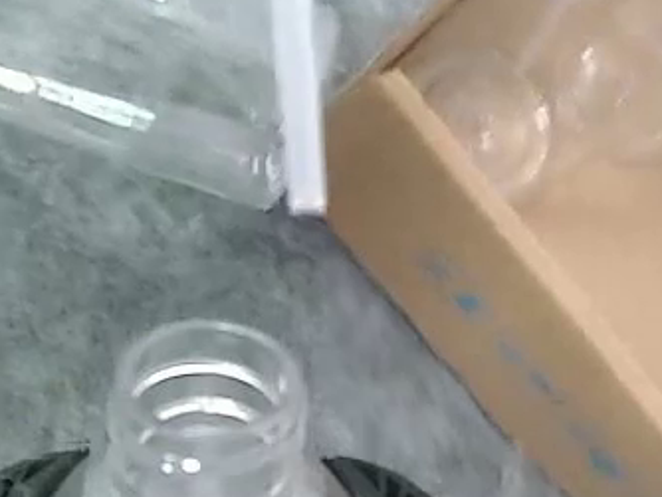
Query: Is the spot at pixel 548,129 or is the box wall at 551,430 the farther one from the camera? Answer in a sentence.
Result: The spot at pixel 548,129, it's more distant.
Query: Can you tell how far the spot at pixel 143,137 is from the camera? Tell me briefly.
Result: 0.197 m, roughly.
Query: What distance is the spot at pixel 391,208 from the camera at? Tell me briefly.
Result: About 0.181 m from the camera.
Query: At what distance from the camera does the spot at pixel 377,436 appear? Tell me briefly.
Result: Depth: 0.204 m.
